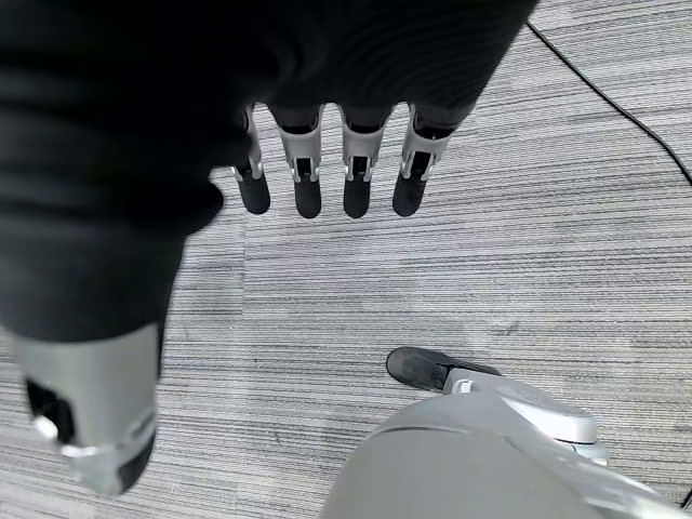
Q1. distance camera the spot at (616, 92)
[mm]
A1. 525

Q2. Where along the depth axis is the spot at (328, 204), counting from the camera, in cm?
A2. 62.5

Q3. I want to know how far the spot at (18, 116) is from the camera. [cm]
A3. 6.7

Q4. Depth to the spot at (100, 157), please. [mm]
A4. 75

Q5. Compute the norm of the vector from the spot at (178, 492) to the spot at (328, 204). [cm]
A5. 60.0

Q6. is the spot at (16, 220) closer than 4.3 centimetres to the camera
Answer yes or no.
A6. no

